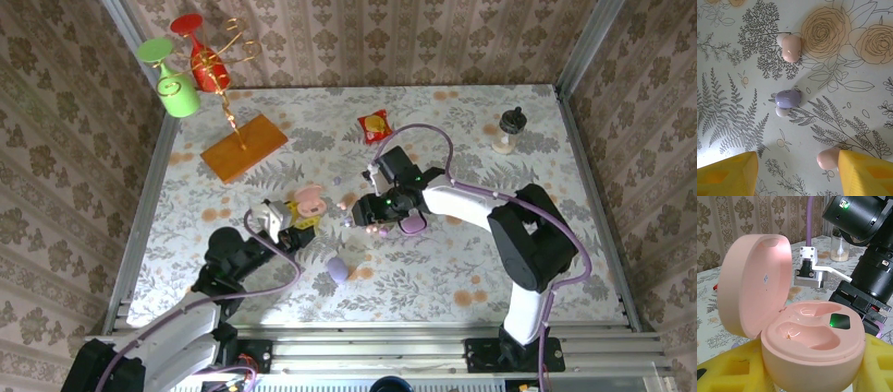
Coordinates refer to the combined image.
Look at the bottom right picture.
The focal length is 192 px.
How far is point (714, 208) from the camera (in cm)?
54.2
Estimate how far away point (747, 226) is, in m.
0.64
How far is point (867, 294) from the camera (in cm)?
22.1
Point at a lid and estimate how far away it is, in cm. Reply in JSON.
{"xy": [751, 288], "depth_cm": 7.4}
